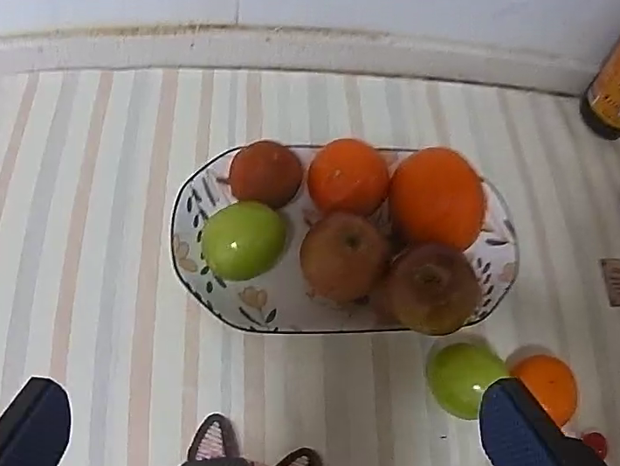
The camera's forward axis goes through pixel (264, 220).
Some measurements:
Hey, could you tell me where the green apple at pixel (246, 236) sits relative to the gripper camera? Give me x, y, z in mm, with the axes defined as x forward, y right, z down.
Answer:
(360, -17, 5)
